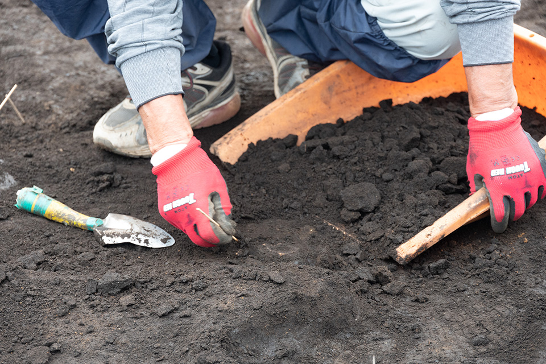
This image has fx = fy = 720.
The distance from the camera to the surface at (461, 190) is 120.4 centimeters.
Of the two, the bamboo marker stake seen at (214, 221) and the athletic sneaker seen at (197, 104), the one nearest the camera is the bamboo marker stake.
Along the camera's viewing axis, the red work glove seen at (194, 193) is 108.9 centimeters out.
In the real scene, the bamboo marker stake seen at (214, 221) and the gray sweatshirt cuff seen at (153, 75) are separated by 24.1 centimeters, point to point.
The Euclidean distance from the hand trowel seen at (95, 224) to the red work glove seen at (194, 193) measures 19.4 centimeters.
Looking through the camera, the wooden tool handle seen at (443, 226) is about 110.4 centimeters away.
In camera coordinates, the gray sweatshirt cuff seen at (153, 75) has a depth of 108.9 centimeters.
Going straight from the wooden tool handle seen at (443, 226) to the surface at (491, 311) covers 15.2 centimeters.
